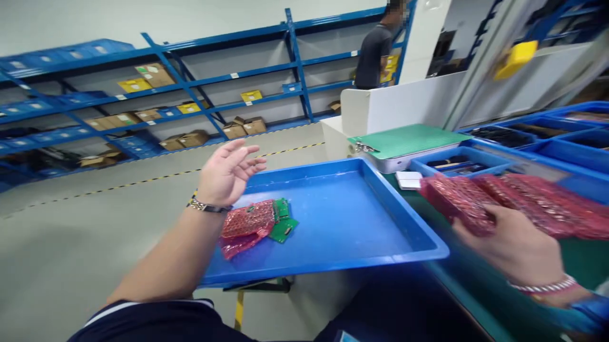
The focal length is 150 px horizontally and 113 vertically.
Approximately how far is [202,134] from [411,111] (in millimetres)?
3618

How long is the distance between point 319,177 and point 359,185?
144 mm

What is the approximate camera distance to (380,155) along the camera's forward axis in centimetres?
44.4

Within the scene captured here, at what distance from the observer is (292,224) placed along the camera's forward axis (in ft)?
1.29

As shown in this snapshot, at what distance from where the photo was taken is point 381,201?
412 mm

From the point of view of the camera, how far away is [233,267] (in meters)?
0.32

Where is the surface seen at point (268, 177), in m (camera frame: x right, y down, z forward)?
(-0.139, 0.024, 0.540)

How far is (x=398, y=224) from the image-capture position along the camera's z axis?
0.34 m

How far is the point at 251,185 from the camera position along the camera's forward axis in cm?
55.2

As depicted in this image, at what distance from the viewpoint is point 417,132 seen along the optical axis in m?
0.54

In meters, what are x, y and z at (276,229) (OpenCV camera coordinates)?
(-0.079, 0.195, 0.380)

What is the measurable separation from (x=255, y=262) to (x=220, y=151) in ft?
1.06

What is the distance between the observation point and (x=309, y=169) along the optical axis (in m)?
0.53

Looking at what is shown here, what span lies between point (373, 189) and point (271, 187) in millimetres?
348

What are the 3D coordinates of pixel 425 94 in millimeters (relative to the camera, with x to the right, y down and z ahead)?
(407, -355, 510)

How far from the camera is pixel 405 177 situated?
1.473 feet

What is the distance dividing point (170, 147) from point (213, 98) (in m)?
1.71

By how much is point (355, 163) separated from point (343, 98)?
39.2 cm
